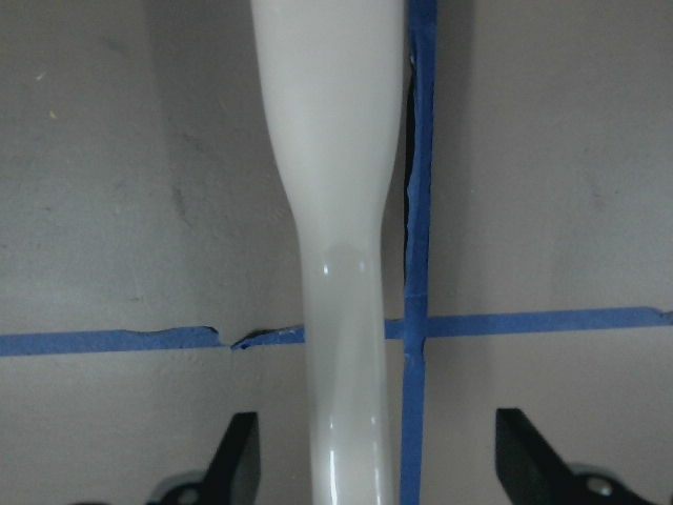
Prompt: What planar nudge makes the fingers point straight at the brush handle at pixel (328, 53)? Report lengths in cm. Roughly is fine.
Response: left by 1 centimetre, up by 11 centimetres

